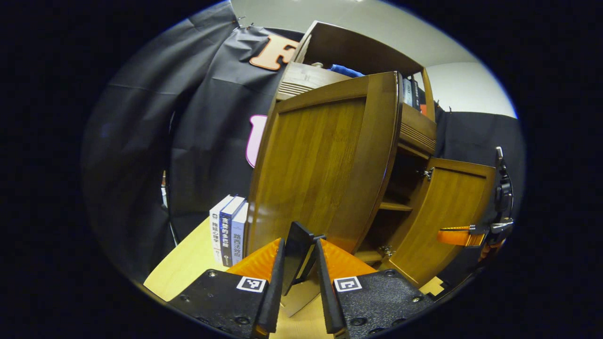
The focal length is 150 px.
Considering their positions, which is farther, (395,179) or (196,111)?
(395,179)

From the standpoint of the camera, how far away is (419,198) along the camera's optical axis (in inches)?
15.61

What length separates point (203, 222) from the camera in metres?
0.602

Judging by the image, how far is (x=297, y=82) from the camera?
30.1 cm

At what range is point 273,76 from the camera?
604 mm

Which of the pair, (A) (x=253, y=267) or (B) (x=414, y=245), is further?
(B) (x=414, y=245)

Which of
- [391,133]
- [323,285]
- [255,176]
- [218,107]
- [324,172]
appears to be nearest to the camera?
[323,285]

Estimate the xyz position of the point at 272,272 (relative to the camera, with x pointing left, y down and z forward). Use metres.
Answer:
(0.019, 0.074, 0.077)

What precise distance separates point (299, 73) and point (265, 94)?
1.269 feet

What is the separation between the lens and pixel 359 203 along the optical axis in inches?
4.52

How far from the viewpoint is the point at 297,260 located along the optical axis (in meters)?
0.116

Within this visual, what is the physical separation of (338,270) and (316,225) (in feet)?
0.255

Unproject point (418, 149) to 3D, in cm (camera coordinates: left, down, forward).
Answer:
(-37.4, -8.4, 36.9)

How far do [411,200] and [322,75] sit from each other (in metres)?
0.544

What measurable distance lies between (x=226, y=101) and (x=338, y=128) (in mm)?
598

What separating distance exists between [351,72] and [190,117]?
60.2cm

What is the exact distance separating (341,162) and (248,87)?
0.666 meters

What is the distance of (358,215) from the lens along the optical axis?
4.46 inches

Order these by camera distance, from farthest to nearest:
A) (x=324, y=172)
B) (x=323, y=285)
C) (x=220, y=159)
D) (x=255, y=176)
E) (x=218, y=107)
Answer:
(x=220, y=159) → (x=218, y=107) → (x=255, y=176) → (x=324, y=172) → (x=323, y=285)

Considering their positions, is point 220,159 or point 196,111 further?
point 220,159

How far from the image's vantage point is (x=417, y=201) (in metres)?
0.406

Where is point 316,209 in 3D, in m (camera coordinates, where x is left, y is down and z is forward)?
(-0.017, 0.047, 0.159)

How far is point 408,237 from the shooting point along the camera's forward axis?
1.297 ft
